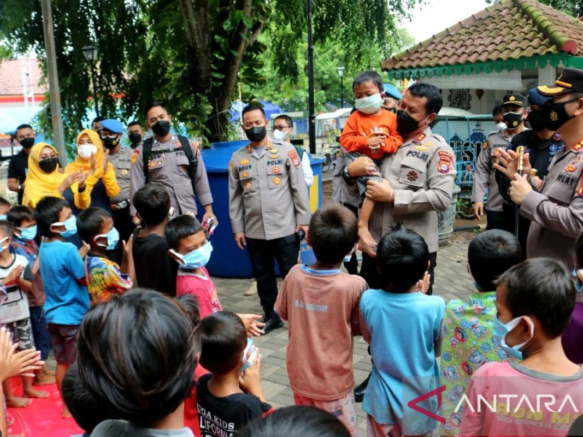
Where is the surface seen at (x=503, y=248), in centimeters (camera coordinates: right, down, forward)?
(88, 13, 230)

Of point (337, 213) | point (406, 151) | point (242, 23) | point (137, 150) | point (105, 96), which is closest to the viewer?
point (337, 213)

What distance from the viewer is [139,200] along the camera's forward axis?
3.46 meters

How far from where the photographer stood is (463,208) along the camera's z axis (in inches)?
387

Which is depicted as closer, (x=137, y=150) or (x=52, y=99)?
(x=137, y=150)

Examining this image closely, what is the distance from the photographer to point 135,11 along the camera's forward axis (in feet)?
29.6

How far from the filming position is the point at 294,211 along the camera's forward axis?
4801mm

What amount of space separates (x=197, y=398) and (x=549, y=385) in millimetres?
1167

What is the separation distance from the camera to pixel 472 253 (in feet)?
7.69

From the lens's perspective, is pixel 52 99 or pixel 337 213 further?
pixel 52 99

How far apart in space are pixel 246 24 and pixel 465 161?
5024 millimetres

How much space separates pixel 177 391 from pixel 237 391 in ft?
2.24

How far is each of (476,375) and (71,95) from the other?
887cm

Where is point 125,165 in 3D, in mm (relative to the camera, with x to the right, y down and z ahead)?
(-1684, -536, 5675)

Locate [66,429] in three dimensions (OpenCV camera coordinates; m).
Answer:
(-1.38, 1.30, 3.43)

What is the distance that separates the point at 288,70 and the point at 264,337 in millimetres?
7292

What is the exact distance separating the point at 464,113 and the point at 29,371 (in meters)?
9.78

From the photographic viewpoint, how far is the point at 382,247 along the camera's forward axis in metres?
2.46

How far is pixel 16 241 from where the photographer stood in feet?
13.3

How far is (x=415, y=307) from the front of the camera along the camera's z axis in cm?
237

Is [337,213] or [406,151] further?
[406,151]

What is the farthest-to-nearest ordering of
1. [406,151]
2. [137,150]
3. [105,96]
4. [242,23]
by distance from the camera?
[105,96] → [242,23] → [137,150] → [406,151]

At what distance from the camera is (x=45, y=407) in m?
3.72
